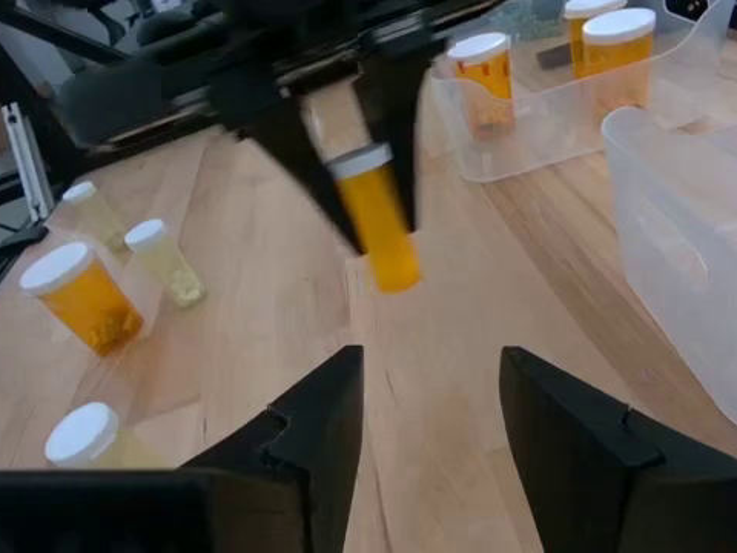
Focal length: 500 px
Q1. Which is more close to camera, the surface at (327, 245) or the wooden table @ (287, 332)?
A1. the wooden table @ (287, 332)

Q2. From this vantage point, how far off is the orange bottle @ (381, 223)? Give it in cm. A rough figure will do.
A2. ~21 cm

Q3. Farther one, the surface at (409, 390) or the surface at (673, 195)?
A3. the surface at (409, 390)

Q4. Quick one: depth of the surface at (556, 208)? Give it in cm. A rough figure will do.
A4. ~31 cm

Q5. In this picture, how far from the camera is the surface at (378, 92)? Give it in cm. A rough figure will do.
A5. ~20 cm

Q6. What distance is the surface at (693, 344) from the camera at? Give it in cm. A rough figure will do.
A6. ~19 cm

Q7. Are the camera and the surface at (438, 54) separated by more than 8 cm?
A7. yes

